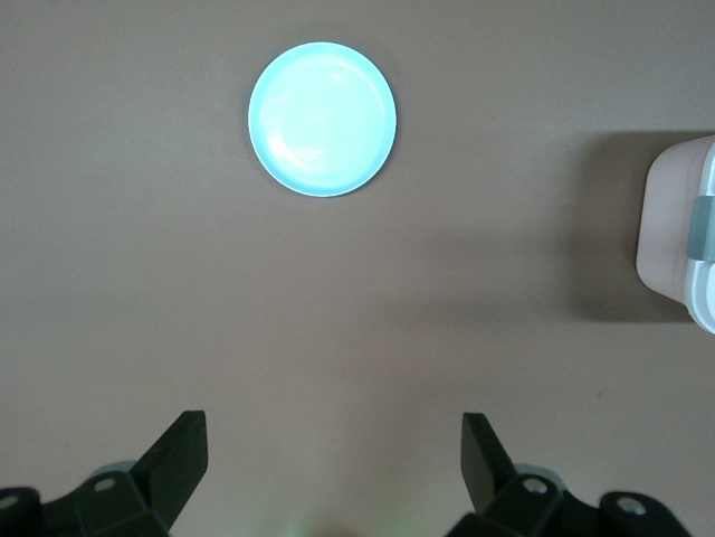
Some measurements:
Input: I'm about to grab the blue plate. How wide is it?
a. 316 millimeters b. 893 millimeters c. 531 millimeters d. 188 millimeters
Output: d. 188 millimeters
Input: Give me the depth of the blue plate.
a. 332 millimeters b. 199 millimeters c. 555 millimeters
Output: c. 555 millimeters
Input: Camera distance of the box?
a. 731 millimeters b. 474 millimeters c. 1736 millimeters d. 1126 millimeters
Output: b. 474 millimeters
